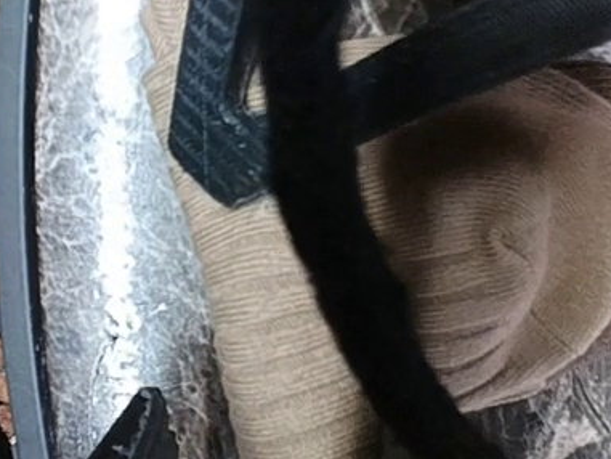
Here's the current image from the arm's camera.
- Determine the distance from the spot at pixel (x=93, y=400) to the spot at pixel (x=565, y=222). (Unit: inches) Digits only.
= 4.2
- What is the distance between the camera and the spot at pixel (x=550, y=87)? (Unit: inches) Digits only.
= 3.9
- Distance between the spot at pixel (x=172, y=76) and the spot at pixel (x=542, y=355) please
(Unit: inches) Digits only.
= 3.6
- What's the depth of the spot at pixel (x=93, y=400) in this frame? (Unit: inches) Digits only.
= 4.4
